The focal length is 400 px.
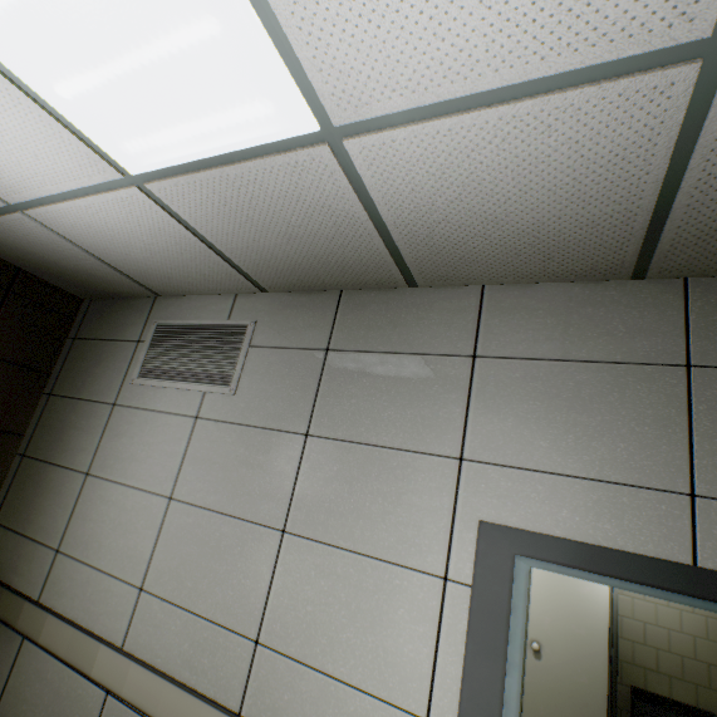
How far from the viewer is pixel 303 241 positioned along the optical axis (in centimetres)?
197

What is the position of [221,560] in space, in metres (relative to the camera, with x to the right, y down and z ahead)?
(-0.71, 1.05, 2.05)

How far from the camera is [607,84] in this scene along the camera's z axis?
103 centimetres

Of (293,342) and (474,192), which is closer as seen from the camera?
(474,192)

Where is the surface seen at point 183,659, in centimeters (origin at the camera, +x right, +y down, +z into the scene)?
(-86, 148, 194)

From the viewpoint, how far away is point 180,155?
1580mm

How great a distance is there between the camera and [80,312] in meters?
3.47

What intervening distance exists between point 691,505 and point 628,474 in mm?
202

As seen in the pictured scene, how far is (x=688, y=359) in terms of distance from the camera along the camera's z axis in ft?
5.12

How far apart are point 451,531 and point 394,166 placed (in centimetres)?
145

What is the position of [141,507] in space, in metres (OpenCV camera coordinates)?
(-1.31, 0.90, 2.40)

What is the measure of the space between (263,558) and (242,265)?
1575 mm

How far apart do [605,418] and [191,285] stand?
8.27 feet

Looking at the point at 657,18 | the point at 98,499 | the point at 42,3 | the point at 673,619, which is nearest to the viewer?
the point at 657,18

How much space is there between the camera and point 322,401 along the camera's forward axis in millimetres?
2165

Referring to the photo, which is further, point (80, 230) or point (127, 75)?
point (80, 230)

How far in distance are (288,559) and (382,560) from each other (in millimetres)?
484

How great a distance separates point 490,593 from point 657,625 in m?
5.28

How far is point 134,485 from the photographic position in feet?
8.16

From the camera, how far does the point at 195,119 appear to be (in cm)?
140

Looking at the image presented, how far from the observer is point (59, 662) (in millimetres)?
2228

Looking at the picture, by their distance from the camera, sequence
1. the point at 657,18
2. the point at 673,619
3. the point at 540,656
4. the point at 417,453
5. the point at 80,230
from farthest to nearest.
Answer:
the point at 673,619, the point at 540,656, the point at 80,230, the point at 417,453, the point at 657,18

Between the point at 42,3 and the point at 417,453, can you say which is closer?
the point at 42,3
